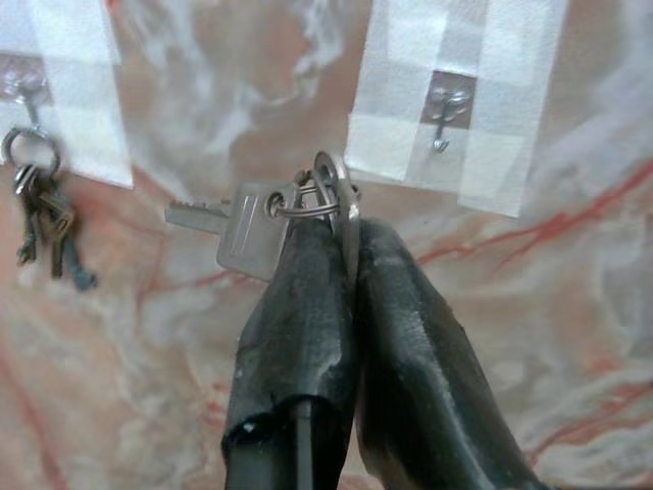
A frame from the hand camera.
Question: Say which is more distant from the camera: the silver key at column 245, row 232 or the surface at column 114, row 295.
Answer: The surface at column 114, row 295.

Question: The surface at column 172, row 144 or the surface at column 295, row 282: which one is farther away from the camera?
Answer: The surface at column 172, row 144.

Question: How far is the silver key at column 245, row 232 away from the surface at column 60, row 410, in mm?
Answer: Roughly 325 millimetres.

